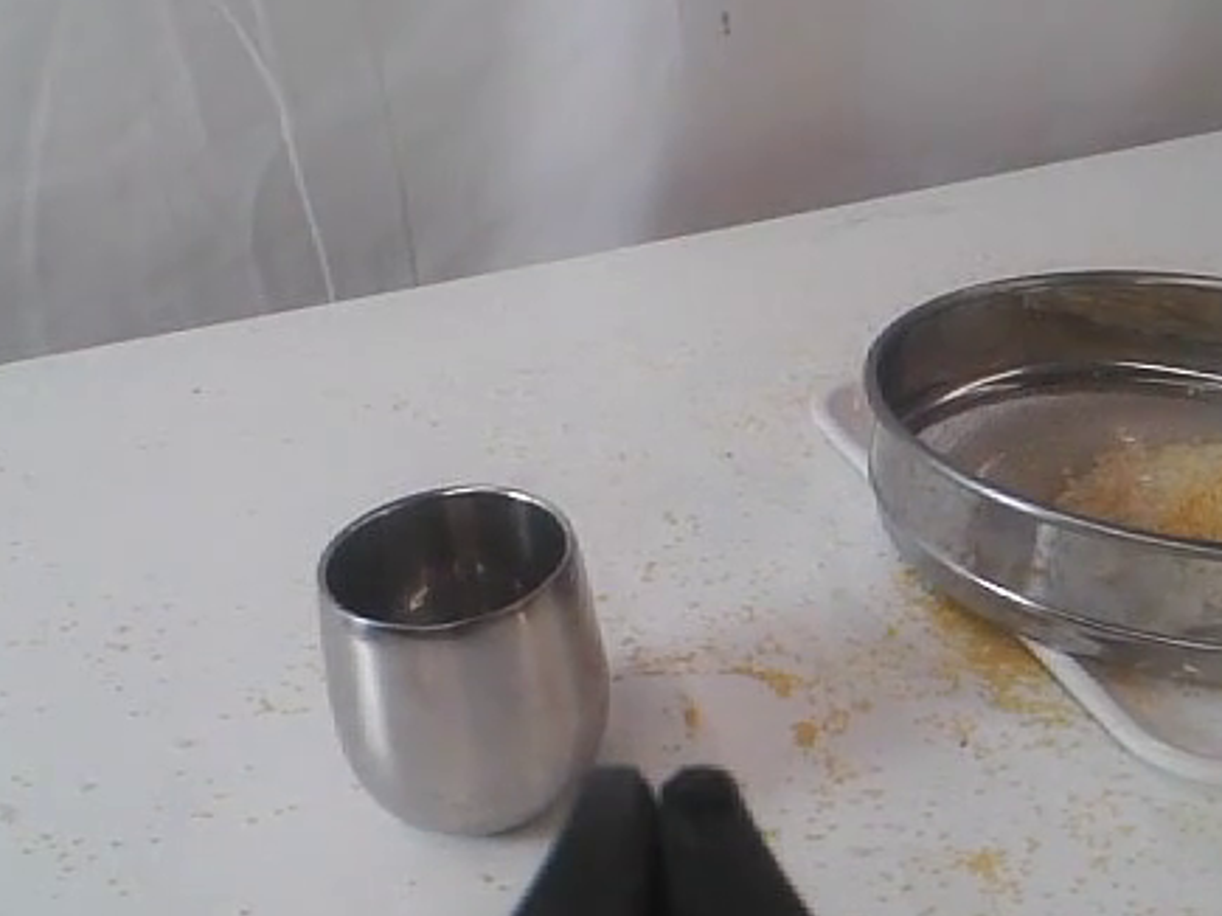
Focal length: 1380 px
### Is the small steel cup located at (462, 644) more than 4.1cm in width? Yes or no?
Yes

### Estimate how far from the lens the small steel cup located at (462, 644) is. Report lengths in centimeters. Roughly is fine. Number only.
33

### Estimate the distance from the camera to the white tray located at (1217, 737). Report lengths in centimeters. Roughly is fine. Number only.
38

